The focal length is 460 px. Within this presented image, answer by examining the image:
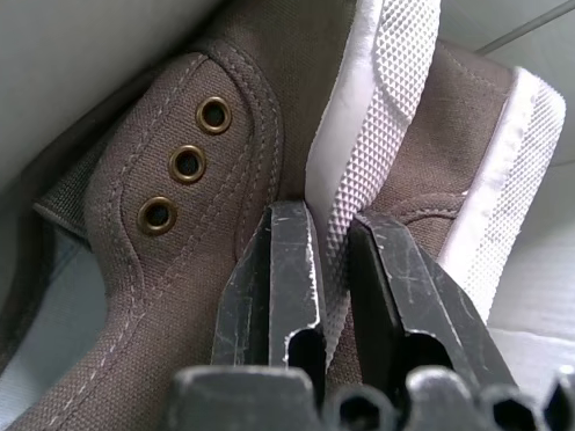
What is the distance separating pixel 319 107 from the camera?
0.097m

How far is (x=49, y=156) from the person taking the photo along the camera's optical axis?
0.109 meters

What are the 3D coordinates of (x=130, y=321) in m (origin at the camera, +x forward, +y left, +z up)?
(0.097, 0.033, -0.022)

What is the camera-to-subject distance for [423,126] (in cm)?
11.6

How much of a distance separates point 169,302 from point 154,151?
0.033 meters

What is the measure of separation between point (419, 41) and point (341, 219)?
0.042 metres

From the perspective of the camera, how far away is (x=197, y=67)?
0.344ft

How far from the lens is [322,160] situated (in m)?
0.092

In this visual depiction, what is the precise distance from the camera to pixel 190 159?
0.342 ft

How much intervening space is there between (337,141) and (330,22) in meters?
0.028

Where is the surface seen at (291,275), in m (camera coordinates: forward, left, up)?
(0.070, -0.001, -0.009)

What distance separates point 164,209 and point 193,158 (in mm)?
13

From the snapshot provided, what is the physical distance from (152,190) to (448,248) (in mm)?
69

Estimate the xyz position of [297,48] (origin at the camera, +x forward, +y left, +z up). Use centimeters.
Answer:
(10.2, -0.2, 3.8)

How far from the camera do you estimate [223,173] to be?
105 mm

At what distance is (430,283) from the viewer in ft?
0.234

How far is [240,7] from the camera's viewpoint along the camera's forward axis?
0.107 metres

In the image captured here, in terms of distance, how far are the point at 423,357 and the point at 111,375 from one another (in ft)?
0.200
